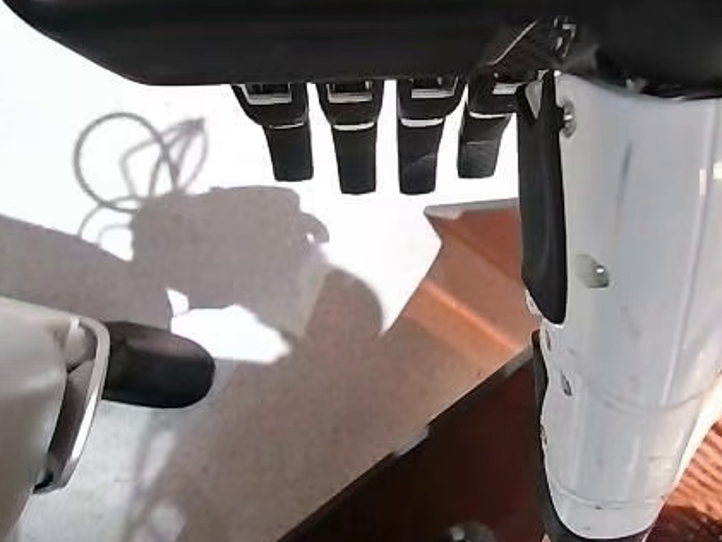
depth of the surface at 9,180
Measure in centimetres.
45.1 centimetres
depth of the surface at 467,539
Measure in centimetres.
26.8 centimetres
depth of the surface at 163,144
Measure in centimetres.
49.4 centimetres
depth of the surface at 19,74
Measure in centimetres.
45.7 centimetres
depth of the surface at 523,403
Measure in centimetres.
31.1 centimetres
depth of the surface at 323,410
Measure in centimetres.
53.7 centimetres
